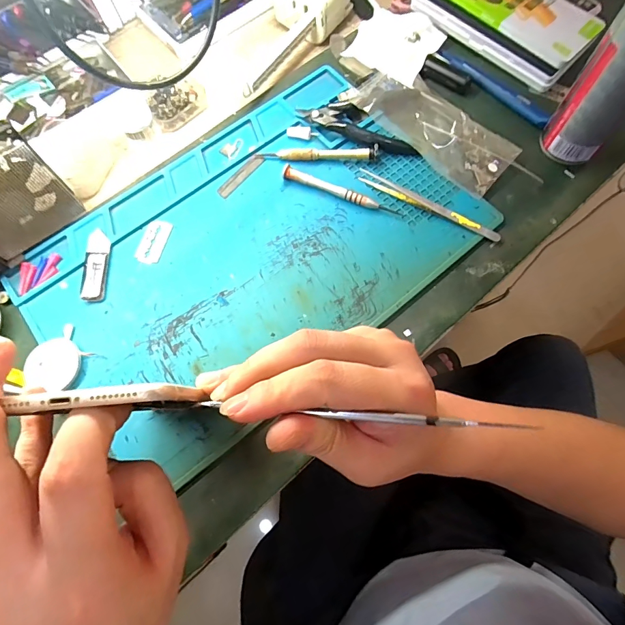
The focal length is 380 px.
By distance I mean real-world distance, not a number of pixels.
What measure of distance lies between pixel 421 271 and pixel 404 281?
0.66 inches

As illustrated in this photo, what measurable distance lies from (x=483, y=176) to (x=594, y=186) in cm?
10.0

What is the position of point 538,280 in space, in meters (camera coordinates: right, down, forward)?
(0.801, -0.113, 1.353)

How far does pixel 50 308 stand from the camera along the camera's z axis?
12.80 inches

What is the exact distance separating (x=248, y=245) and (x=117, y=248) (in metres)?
0.12

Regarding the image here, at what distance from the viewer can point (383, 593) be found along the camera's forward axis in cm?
37.8

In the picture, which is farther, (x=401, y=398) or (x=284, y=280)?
(x=284, y=280)

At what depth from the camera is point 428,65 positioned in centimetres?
38.8

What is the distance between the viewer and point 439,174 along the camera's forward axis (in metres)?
0.36

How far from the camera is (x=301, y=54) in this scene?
419mm

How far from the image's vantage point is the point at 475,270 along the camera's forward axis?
0.33m

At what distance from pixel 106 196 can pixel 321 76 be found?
0.25 m

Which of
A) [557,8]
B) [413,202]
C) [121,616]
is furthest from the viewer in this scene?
[557,8]

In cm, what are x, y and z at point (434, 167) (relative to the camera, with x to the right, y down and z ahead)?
(11.5, -13.6, 35.8)

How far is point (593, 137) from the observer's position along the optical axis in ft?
1.08

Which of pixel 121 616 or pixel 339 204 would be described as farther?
pixel 339 204

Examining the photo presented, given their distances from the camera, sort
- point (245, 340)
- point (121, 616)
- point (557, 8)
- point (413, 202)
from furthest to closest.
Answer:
1. point (557, 8)
2. point (413, 202)
3. point (245, 340)
4. point (121, 616)

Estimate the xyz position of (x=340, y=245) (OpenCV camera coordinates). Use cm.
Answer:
(2.4, -5.9, 33.7)

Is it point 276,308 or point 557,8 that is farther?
point 557,8

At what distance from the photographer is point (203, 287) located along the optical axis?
12.93 inches

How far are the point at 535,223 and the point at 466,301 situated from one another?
0.10m

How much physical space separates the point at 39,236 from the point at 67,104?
160 millimetres

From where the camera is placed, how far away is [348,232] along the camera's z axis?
0.34 meters
